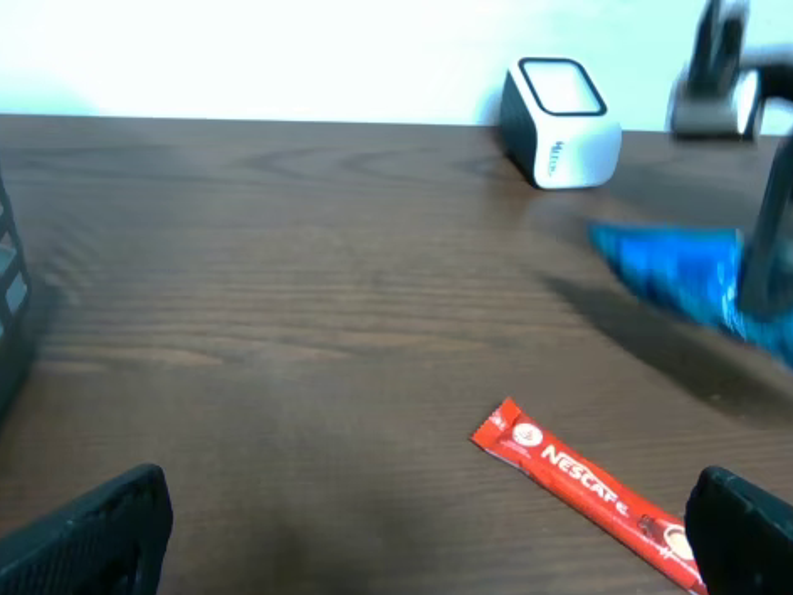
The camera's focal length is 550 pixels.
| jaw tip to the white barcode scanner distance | 17.5 inches. |
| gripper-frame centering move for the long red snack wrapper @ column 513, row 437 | Right 1.8 inches, down 4.5 inches. |
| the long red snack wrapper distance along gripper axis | 6.0 inches. |
